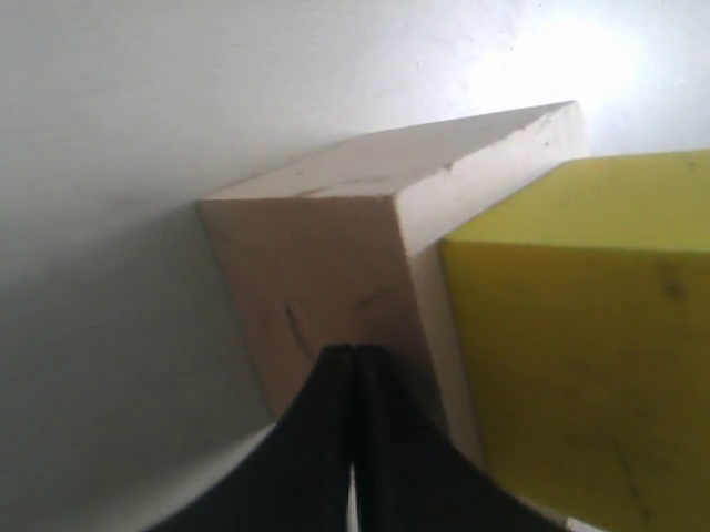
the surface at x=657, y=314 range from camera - 0.080 metres
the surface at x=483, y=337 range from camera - 0.105 metres
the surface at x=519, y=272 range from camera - 0.094 metres
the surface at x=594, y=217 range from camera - 0.095 metres
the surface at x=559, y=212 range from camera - 0.102 metres
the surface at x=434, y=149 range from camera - 0.129 metres
